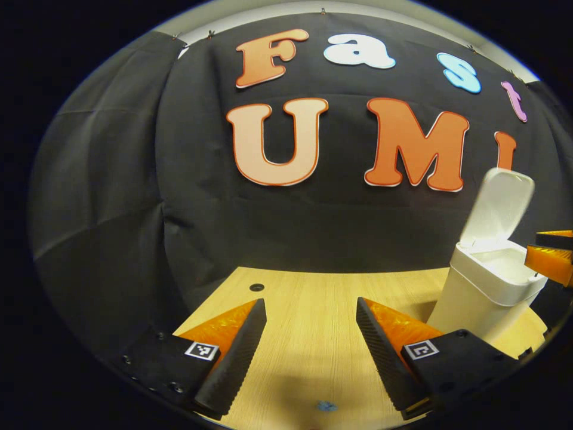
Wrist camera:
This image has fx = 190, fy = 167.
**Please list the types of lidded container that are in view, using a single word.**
Bin

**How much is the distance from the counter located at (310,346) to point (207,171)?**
Roughly 61.6 cm.

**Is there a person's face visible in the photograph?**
No, there is not.

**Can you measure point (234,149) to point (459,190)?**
roughly 73.7 cm

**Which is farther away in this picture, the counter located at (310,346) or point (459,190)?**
Point (459,190), it's more distant.

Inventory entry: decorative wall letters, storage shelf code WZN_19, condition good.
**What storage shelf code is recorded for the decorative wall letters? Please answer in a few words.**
Shelf code WZN_19.

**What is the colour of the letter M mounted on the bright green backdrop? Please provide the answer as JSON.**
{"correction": "The backdrop is black, not bright green.", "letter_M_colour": "orange"}

